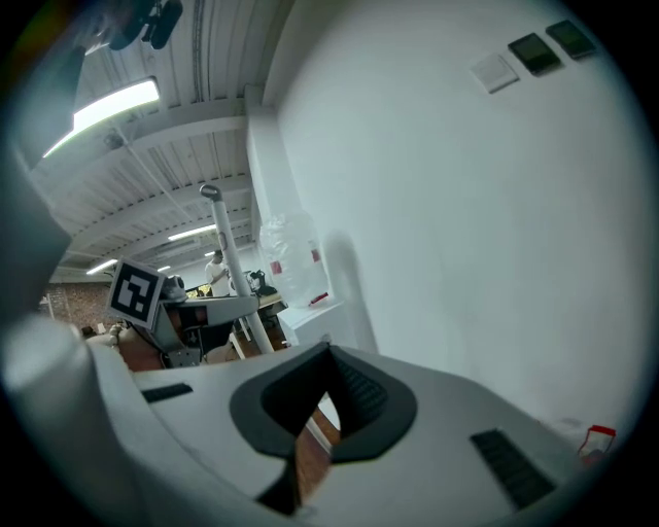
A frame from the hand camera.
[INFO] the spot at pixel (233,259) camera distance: 211 millimeters.
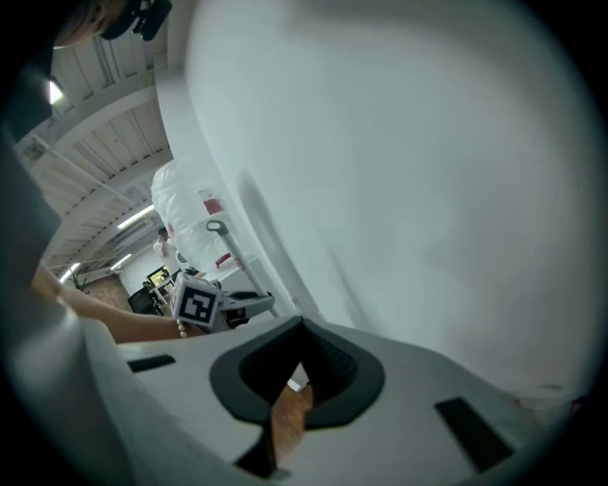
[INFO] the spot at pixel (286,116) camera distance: 261 millimeters.
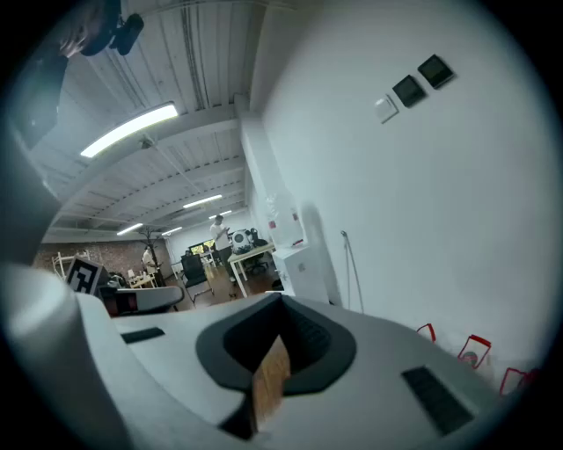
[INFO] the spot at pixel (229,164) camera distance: 3167 millimeters.
